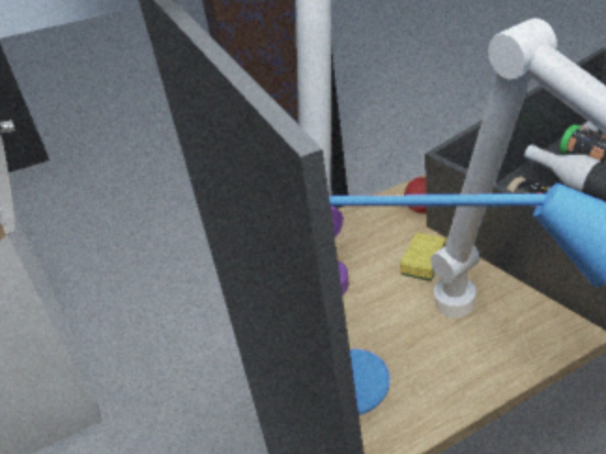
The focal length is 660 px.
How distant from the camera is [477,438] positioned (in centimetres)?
192.3

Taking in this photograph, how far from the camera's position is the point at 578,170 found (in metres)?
1.18

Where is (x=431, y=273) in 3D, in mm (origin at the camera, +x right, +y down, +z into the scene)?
(224, 82, 1131)

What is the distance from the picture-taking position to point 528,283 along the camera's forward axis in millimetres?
1095

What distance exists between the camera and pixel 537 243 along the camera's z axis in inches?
40.49

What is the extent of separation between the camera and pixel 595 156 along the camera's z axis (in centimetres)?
127.4

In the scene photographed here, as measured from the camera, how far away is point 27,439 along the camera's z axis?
211.6cm

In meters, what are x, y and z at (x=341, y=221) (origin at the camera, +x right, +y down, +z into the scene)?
(0.064, -0.009, 1.067)

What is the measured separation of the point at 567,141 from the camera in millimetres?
1323

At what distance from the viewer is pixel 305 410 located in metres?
0.96

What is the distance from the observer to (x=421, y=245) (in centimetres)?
117.4

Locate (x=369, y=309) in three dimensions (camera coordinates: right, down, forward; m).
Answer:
(0.115, 0.139, 1.116)
